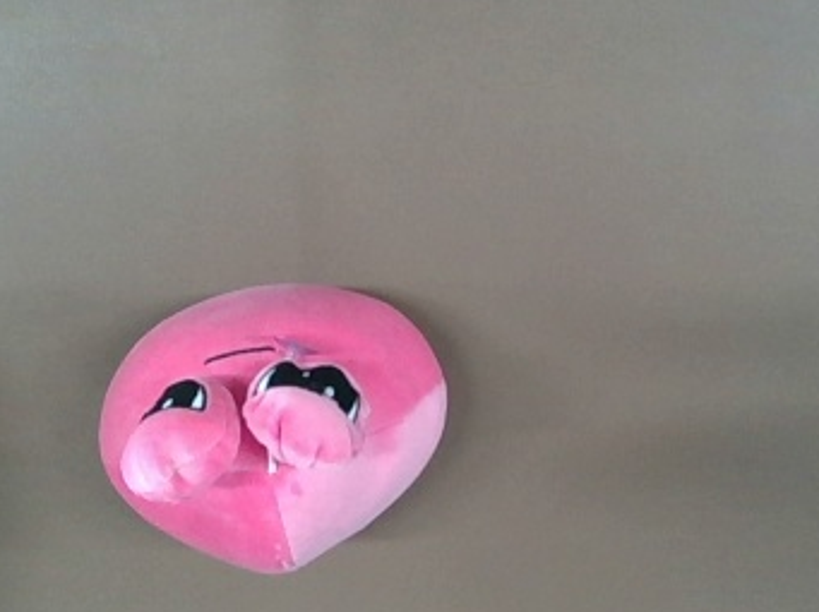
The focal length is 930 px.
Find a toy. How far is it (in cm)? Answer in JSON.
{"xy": [272, 416], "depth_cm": 40.2}
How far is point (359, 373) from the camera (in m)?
0.447
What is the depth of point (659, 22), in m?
0.538
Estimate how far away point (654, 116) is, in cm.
54.9
